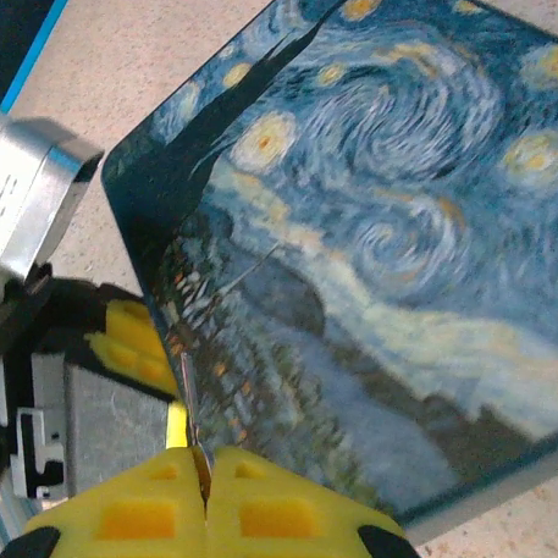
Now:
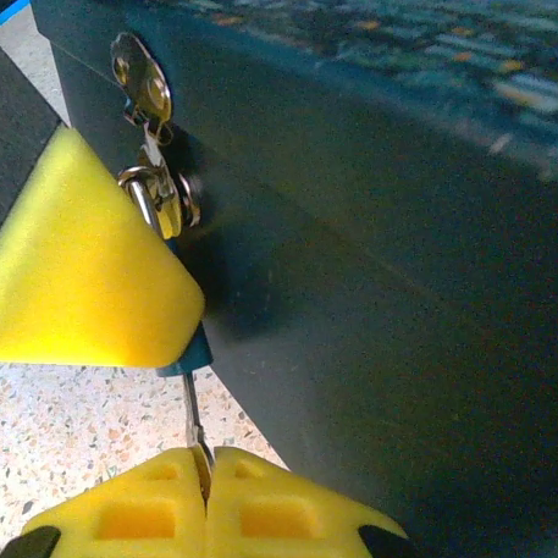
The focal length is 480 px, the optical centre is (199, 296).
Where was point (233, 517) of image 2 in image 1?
moved
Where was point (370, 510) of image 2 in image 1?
on the gripper
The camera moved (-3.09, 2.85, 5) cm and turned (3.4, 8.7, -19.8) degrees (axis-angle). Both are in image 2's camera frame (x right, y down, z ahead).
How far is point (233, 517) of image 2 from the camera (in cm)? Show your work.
In image 1: it moved, so can't triangulate
Depth ≈ 6.6 cm
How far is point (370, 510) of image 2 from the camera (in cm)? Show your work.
In image 1: it moves with the camera, so can't triangulate
Depth ≈ 6.6 cm
